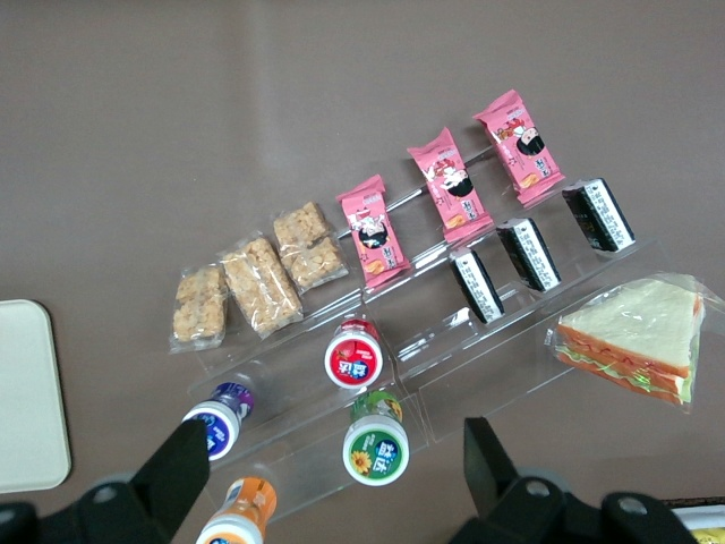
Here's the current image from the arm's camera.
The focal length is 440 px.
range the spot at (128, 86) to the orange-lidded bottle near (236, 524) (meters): 0.54
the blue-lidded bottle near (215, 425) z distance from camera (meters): 0.42
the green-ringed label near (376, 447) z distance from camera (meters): 0.36
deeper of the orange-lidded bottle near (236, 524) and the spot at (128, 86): spot at (128, 86)
